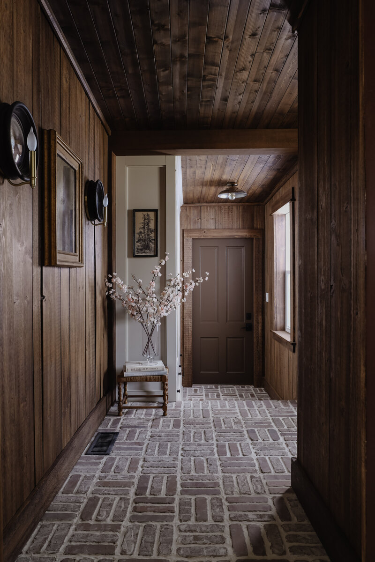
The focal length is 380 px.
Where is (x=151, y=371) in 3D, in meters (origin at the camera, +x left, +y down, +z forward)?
(0.31, 0.78, 3.24)

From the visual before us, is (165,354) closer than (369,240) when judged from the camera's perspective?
No

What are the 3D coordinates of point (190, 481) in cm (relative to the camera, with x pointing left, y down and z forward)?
(-2, 114, 213)

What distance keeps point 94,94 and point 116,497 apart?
8.67 feet

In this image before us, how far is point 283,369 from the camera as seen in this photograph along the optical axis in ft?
14.9

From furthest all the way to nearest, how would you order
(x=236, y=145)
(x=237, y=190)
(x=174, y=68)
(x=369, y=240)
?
1. (x=237, y=190)
2. (x=236, y=145)
3. (x=174, y=68)
4. (x=369, y=240)

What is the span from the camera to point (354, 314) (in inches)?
52.8

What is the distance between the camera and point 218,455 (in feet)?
8.02

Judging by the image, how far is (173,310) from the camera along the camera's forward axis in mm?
3592

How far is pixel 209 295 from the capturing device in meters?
5.87

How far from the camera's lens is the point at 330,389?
1.59m

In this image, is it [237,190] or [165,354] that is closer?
[165,354]

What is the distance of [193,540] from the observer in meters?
1.65

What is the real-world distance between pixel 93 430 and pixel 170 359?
1.03m

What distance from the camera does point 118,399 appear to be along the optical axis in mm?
3307

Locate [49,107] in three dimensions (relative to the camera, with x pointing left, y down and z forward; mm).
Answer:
(730, -915, 1984)

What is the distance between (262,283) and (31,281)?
4.45m

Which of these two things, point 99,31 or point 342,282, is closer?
point 342,282

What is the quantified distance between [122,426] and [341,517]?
1.88m

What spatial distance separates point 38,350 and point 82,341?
768 mm

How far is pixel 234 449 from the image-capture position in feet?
8.30

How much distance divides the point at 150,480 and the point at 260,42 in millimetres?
2613

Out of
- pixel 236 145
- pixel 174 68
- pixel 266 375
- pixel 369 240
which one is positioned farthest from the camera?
pixel 266 375
